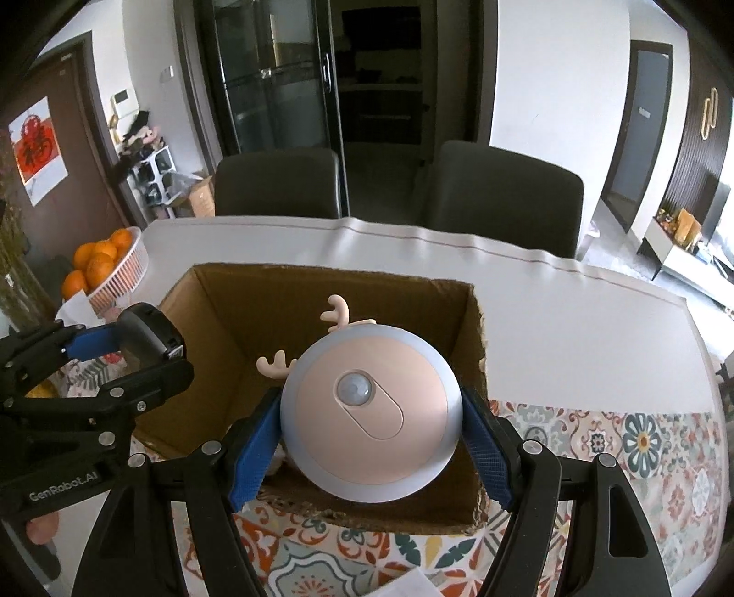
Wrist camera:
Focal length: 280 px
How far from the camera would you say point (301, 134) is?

50 inches

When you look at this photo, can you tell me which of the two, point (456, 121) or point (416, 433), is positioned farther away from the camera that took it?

point (456, 121)

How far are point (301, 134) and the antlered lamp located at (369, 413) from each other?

62 inches

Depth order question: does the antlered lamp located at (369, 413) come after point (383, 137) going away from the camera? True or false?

false

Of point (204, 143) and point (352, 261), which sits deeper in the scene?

point (204, 143)

